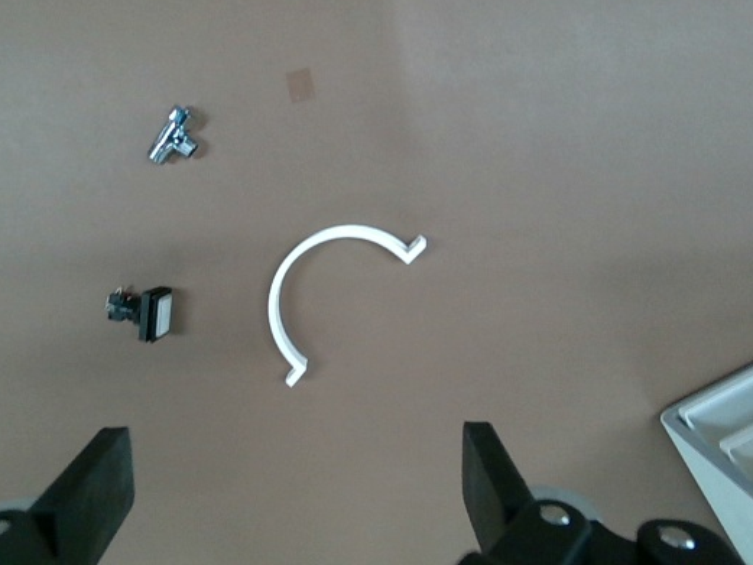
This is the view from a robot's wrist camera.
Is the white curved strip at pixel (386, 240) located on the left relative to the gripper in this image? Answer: No
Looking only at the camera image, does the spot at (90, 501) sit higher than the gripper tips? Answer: No
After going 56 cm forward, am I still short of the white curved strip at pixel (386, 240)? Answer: No
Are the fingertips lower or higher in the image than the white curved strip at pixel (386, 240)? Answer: Lower
